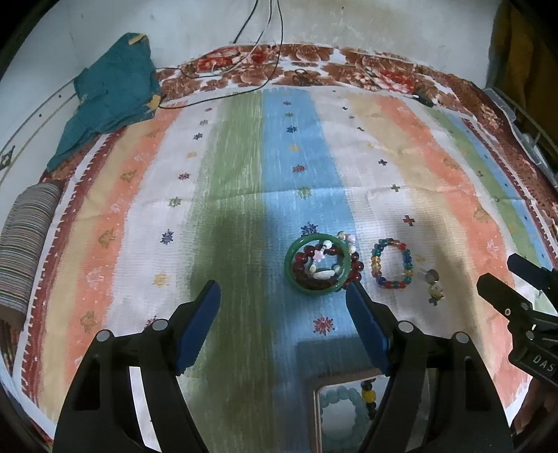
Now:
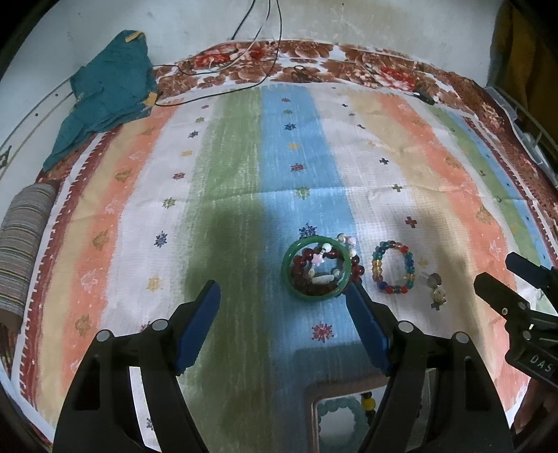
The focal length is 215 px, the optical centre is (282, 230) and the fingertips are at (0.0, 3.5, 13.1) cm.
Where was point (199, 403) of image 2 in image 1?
[203, 396]
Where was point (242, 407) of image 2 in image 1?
[246, 398]
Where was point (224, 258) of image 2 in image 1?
[228, 255]
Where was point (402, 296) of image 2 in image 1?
[401, 291]
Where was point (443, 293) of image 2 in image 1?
[440, 288]
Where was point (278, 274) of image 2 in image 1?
[280, 270]
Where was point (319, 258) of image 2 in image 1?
[320, 255]
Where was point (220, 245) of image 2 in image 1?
[224, 244]
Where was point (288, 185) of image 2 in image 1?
[290, 186]
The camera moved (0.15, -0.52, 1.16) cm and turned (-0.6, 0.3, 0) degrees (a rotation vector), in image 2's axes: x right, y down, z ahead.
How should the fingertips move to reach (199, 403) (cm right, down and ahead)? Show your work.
In image 1: (203, 396)
Lens distortion: too large to triangulate
Depth: about 14.6 cm
Right of the camera: about -8.1 cm
Down from the camera: about 17.0 cm
Offset = (right, down, depth) - fingertips = (-8.1, 17.0, 14.6) - (0.0, 3.5, 13.1) = (-8.1, 13.5, 1.5) cm
Between the fingers? no
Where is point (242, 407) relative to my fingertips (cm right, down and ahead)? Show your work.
In image 1: (246, 398)
Lens distortion: too large to triangulate
Depth: about 14.9 cm
Right of the camera: about -3.8 cm
Down from the camera: about 16.9 cm
Offset = (right, down, depth) - fingertips = (-3.8, 16.9, 14.9) - (0.0, 3.5, 13.1) = (-3.8, 13.4, 1.8) cm
Between the fingers? no
